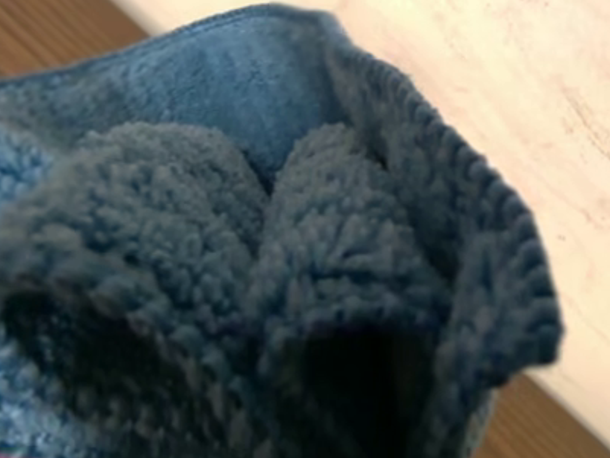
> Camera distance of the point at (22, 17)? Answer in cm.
28.6 cm.
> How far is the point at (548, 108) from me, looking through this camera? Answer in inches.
10.0 in.
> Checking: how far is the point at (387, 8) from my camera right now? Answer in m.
0.264 m.
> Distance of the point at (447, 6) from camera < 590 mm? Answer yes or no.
Yes.
